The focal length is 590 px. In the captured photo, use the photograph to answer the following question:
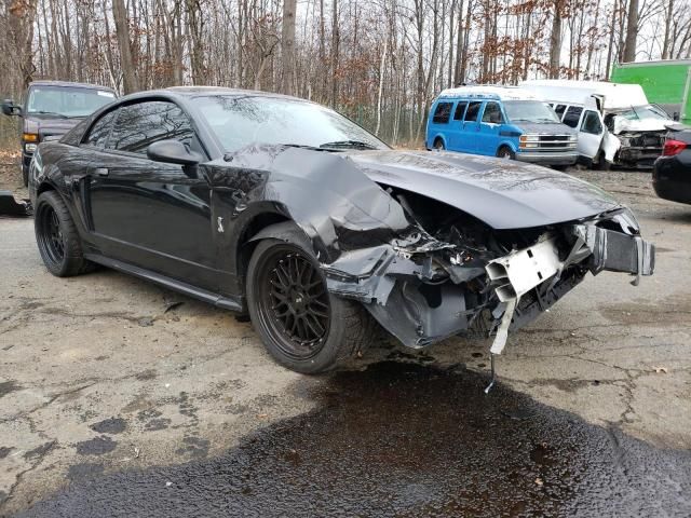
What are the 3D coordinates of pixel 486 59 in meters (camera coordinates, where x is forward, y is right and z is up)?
(30.64, 7.31, 10.34)

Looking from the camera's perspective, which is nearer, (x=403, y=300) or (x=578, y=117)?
(x=403, y=300)

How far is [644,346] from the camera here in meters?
3.87

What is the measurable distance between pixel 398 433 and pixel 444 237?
1010 millimetres

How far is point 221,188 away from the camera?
139 inches

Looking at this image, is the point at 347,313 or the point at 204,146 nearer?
the point at 347,313

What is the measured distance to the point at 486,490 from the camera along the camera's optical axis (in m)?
2.40

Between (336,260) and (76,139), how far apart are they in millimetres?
3329

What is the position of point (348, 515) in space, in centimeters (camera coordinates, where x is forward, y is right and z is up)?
(224, 1, -97)

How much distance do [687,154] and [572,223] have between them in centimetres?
573

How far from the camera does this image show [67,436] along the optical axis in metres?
2.77

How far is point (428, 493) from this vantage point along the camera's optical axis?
237cm

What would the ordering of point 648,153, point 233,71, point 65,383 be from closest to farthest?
point 65,383 < point 648,153 < point 233,71

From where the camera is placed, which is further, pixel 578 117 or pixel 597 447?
pixel 578 117

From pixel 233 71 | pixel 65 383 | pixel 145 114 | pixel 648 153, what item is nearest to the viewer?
pixel 65 383

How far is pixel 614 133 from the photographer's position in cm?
1723

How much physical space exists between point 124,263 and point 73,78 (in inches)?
1381

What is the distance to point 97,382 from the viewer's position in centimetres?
332

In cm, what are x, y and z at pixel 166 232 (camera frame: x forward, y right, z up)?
(401, -121, 18)

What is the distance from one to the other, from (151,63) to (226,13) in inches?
231

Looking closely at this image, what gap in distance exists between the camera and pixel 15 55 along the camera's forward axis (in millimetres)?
20188

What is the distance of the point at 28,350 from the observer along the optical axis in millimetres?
3732

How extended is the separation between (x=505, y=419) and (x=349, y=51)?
3507 cm
